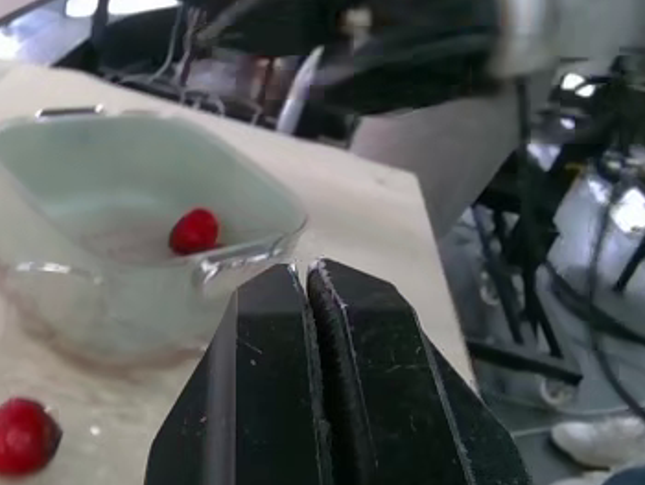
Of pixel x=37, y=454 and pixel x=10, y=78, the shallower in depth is pixel x=37, y=454.
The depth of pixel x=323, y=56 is 321 millimeters.
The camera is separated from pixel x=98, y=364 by 339 millimeters.
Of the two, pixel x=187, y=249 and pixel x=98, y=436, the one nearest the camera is pixel x=98, y=436.
